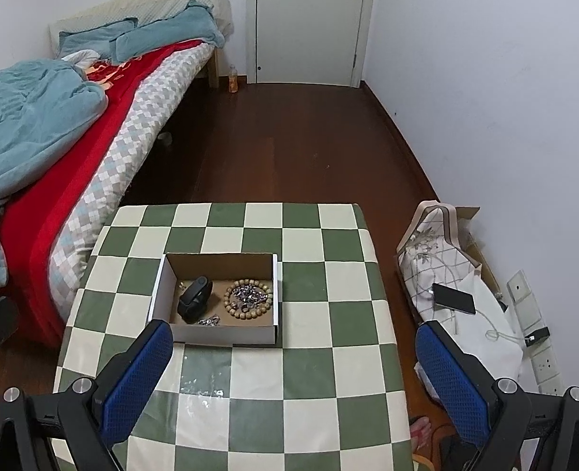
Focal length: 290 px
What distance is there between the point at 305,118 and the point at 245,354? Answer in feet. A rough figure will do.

5

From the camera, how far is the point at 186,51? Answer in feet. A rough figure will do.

4

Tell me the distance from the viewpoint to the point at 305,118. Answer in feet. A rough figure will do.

6

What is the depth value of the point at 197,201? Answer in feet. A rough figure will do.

4

